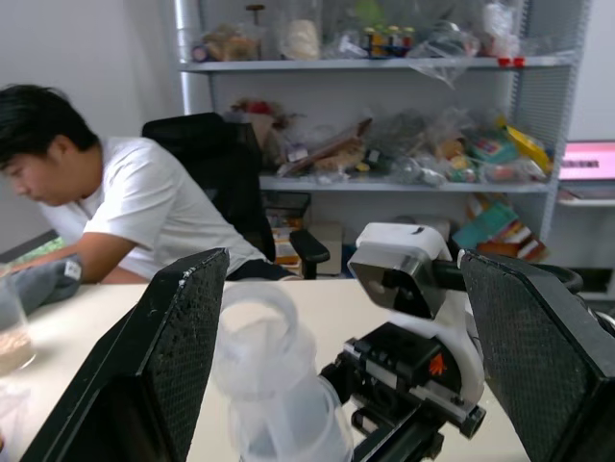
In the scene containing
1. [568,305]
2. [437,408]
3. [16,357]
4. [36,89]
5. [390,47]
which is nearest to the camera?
[568,305]

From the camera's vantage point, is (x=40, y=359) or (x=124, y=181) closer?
(x=40, y=359)

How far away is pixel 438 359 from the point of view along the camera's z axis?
0.624 ft

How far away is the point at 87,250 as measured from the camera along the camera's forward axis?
0.748 metres

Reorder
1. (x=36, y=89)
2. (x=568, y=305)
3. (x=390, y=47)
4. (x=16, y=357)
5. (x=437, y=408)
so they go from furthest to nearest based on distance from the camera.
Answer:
(x=390, y=47), (x=36, y=89), (x=16, y=357), (x=437, y=408), (x=568, y=305)

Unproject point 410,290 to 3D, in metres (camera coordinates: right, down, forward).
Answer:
(0.049, 0.027, 0.181)

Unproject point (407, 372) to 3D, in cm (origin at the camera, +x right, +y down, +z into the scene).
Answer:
(4.6, 6.6, 17.7)

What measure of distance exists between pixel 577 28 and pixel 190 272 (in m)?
1.667

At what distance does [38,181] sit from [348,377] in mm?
920

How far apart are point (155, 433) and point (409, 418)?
15.4 centimetres

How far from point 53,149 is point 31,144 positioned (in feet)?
0.138

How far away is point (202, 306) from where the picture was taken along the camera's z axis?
0.271ft

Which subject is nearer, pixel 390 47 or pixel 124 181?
pixel 124 181

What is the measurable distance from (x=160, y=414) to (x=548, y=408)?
0.068m

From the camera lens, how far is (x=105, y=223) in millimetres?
822

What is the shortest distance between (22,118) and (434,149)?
135.0cm

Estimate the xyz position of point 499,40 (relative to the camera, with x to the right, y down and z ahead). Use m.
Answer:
(0.655, -0.662, 1.290)

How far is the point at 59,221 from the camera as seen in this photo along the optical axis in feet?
3.078

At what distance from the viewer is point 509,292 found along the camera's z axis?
0.262ft

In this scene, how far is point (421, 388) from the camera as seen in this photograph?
17.8 cm

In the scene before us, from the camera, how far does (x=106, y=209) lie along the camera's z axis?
2.761 feet

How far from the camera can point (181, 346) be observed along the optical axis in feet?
0.228

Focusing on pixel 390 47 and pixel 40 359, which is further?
pixel 390 47
